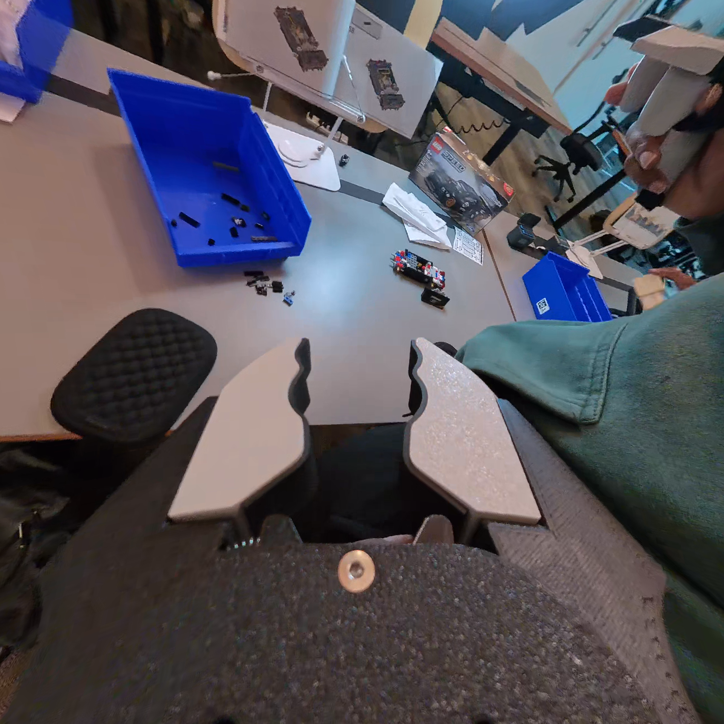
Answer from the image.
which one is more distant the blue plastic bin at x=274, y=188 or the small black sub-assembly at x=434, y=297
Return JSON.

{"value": "small black sub-assembly"}

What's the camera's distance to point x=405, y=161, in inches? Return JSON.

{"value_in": 92.9}

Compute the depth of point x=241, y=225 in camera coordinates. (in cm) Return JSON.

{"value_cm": 56.2}

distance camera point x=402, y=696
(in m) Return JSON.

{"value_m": 0.038}

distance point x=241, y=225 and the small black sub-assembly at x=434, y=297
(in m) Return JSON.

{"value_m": 0.429}

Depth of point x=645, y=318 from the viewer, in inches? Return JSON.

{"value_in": 8.0}

